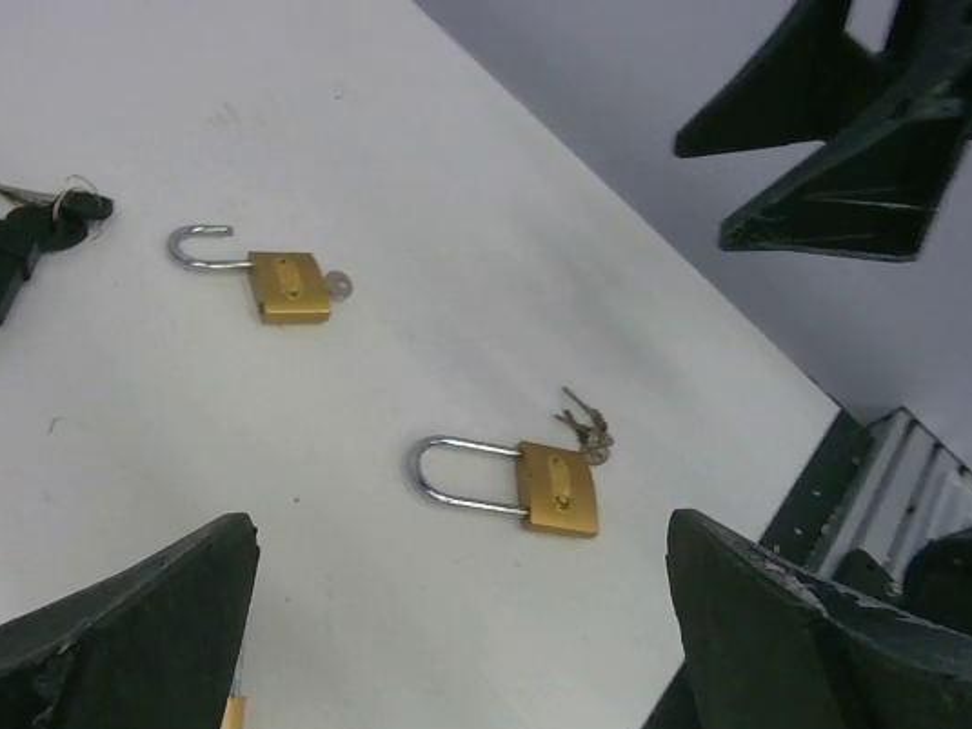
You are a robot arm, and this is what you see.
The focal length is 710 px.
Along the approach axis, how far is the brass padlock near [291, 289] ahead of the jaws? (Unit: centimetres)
24.8
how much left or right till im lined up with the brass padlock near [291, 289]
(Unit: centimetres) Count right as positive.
-10.0
